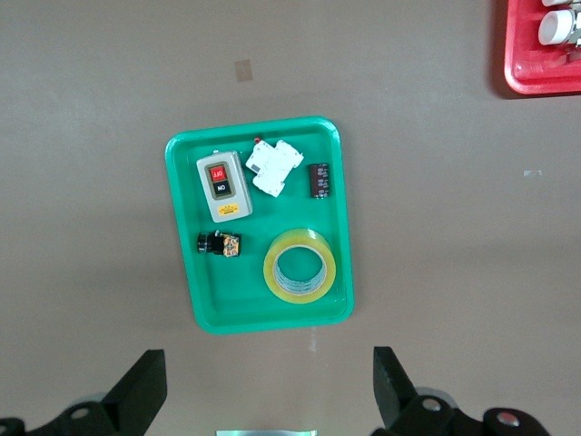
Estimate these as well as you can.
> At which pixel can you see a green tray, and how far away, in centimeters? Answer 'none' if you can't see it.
x=236, y=300, 60.4 cm
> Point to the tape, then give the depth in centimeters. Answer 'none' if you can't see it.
x=300, y=240, 53.0 cm
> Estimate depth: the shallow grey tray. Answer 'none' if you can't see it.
none
